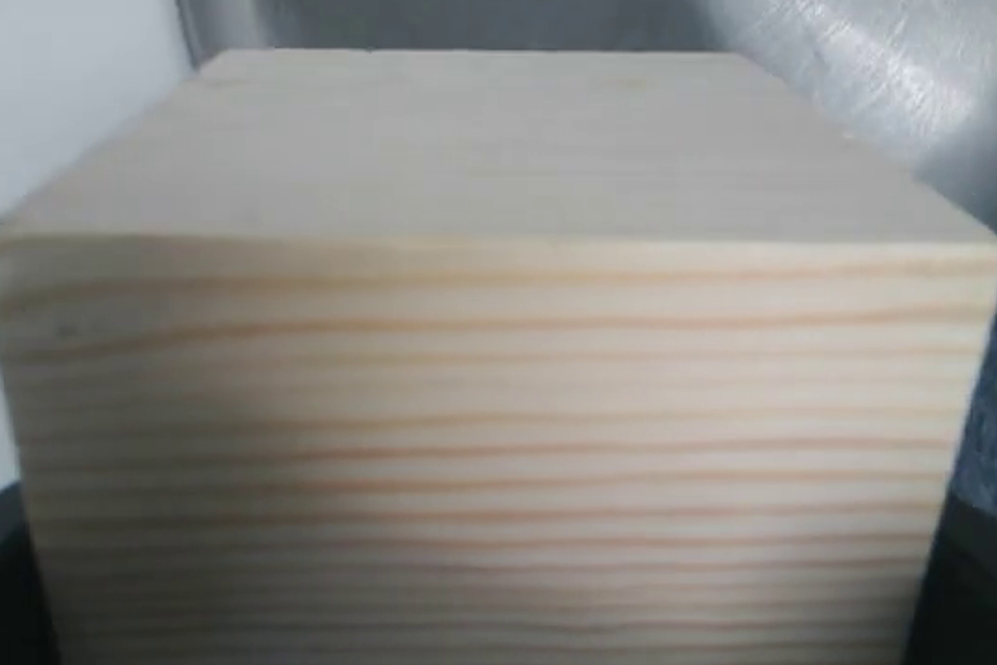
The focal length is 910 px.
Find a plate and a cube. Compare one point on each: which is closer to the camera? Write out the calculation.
Plate: at (801, 17), depth ≈ 23.4 cm
Cube: at (487, 428), depth ≈ 6.7 cm
Compare the depths: 6.7 < 23.4
Closer to the camera: cube
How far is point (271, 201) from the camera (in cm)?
6.7
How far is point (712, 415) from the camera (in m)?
0.067
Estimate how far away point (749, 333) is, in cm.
6.4
